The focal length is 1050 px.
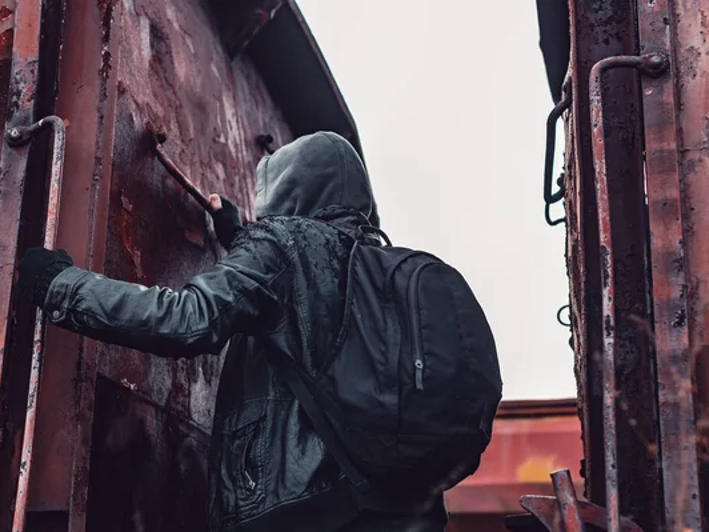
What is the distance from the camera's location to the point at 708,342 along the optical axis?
2.45m

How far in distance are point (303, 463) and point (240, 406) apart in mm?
270

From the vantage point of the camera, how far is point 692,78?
2635 mm

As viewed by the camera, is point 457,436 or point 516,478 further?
point 516,478

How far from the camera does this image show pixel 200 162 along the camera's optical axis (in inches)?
161

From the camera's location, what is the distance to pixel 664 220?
8.23 feet

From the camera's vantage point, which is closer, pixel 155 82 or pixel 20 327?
pixel 20 327

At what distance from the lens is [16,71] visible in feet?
9.90

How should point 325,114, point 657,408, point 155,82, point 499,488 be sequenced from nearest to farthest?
point 657,408 < point 155,82 < point 325,114 < point 499,488

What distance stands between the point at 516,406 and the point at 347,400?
516 cm

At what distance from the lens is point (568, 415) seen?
7387mm

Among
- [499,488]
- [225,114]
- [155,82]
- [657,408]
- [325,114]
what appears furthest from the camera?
[499,488]

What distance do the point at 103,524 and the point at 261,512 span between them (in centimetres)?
56

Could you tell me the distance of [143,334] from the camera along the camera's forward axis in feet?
8.17

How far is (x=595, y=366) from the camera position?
2.76 metres

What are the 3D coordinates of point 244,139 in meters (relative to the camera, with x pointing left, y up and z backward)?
(0.50, 0.58, -4.80)

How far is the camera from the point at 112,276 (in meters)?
3.08

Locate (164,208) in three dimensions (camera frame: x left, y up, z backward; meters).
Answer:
(0.65, 0.20, -3.60)

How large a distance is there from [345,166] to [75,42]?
89 cm

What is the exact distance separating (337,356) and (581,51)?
1.06 meters

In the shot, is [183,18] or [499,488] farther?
[499,488]

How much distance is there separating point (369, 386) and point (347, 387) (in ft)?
0.19

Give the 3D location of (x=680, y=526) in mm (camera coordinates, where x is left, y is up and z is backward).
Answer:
(-694, -554, -2242)
